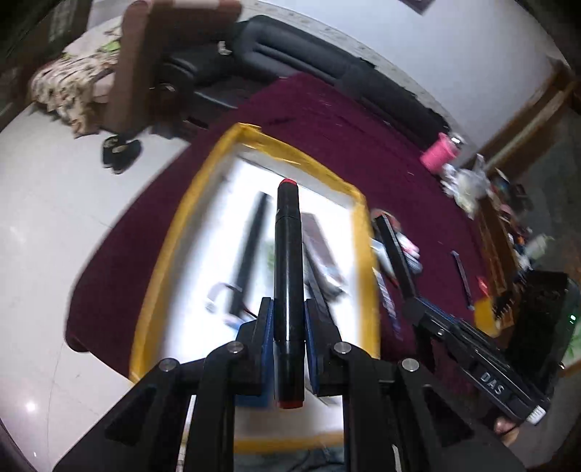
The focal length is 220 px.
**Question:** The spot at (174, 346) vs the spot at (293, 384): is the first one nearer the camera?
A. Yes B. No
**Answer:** B

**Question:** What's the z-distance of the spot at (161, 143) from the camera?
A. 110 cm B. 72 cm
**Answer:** A

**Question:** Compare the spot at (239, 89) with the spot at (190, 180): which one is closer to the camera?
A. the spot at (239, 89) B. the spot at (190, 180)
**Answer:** B

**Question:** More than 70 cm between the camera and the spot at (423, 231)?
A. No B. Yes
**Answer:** A

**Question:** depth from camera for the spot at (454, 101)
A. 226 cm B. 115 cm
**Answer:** B

